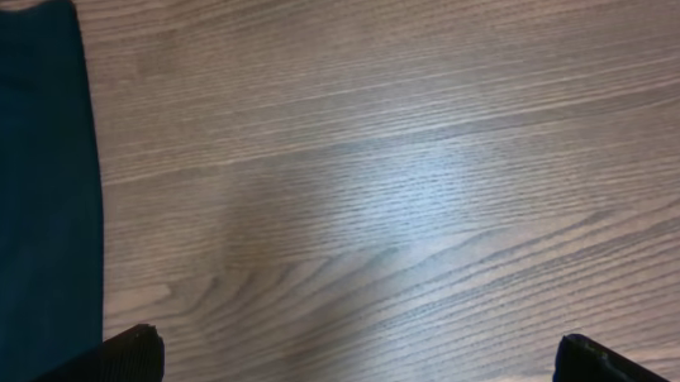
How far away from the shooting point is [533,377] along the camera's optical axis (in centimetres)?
32.4

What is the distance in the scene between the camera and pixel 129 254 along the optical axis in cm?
33.9

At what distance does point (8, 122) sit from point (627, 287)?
20.59 inches

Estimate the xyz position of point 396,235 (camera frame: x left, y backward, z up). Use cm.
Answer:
(-4.7, -33.7, -3.7)

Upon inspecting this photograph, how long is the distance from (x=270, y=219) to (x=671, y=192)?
0.343 m

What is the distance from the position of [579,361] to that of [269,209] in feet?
0.921

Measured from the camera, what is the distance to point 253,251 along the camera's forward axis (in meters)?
0.338

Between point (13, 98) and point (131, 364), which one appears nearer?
point (131, 364)

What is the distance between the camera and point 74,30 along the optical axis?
0.353 m

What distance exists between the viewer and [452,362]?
0.326 meters

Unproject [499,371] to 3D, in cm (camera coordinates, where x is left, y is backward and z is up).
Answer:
(-13.1, -32.5, -14.8)

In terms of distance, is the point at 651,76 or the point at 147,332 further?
the point at 651,76

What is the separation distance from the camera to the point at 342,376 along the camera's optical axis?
32.7cm

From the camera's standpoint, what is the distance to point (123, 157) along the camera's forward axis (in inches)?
13.68

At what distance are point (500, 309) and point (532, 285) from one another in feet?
0.110

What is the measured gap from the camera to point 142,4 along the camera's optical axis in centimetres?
36.0

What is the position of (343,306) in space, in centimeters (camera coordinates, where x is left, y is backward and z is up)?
(-0.3, -33.2, -9.4)

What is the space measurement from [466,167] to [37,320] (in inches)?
14.26

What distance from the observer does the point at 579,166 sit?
0.340 meters

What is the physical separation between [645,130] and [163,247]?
0.419 meters

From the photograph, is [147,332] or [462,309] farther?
[462,309]
